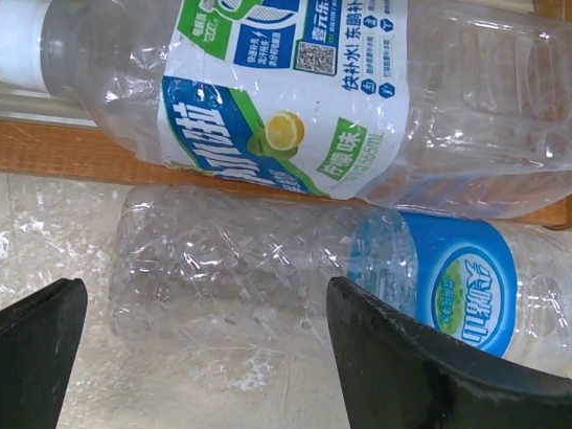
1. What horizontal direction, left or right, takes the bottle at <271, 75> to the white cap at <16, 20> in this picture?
Left.
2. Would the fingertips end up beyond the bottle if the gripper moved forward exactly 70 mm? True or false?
True.
